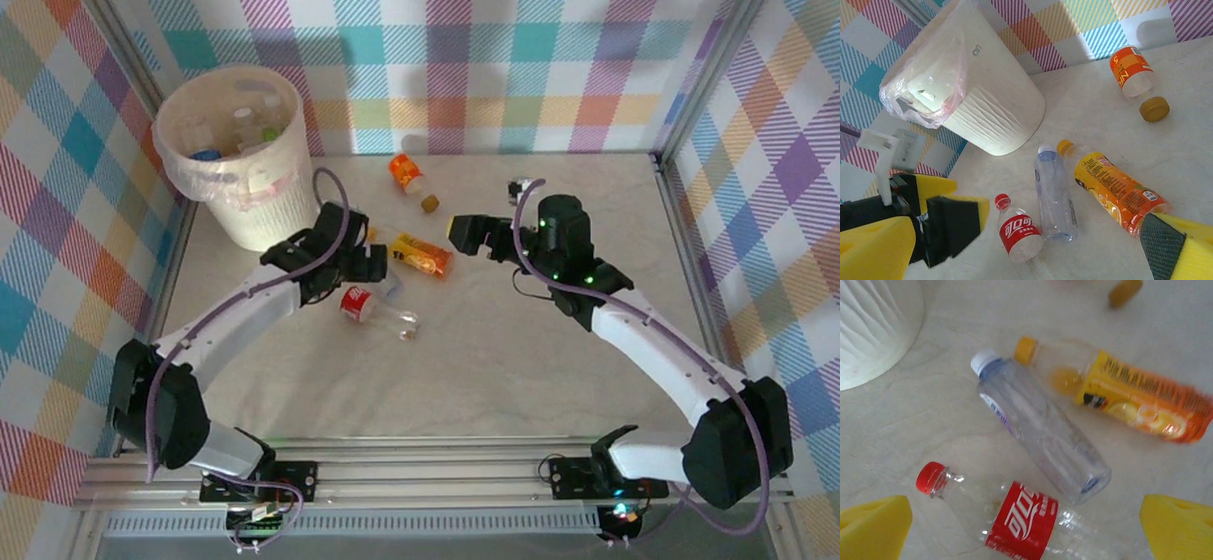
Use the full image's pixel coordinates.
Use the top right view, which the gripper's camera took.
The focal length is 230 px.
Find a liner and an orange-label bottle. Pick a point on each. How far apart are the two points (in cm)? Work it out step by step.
Liner: pixel (928, 81), depth ≈ 39.4 cm
Orange-label bottle: pixel (1131, 72), depth ≈ 39.0 cm
Gap across the image ≈ 35.0 cm
Depth gap = 39.4 - 39.0 = 0.4 cm
Distance = sqrt(gap across the image^2 + depth gap^2) = sqrt(35.0^2 + 0.4^2) = 35.0 cm
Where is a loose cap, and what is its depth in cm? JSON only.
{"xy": [1155, 108], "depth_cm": 35.1}
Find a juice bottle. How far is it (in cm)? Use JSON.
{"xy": [1114, 189], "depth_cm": 29.7}
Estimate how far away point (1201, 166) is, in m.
0.303
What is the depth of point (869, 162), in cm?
62.7
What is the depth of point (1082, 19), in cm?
49.2
